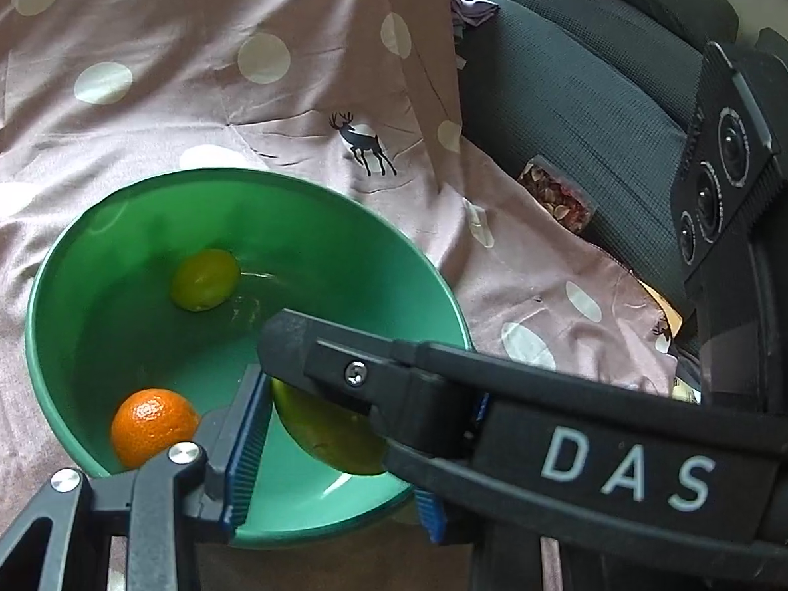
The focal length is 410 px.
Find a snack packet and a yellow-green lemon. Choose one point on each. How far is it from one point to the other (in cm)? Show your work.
Snack packet: at (554, 195), depth: about 51.0 cm
Yellow-green lemon: at (203, 280), depth: about 23.1 cm
Gap in the image plane: about 39.9 cm
Depth gap = 51.0 - 23.1 = 27.9 cm
Straight-line distance = sqrt(gap in the image plane^2 + depth gap^2) = sqrt(39.9^2 + 27.9^2) = 48.7 cm
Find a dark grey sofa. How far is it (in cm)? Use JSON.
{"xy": [591, 58], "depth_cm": 57.7}
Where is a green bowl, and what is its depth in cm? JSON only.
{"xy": [86, 266], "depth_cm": 17.6}
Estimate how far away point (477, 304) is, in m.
0.359
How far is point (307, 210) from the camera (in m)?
0.251
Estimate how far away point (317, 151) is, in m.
0.444
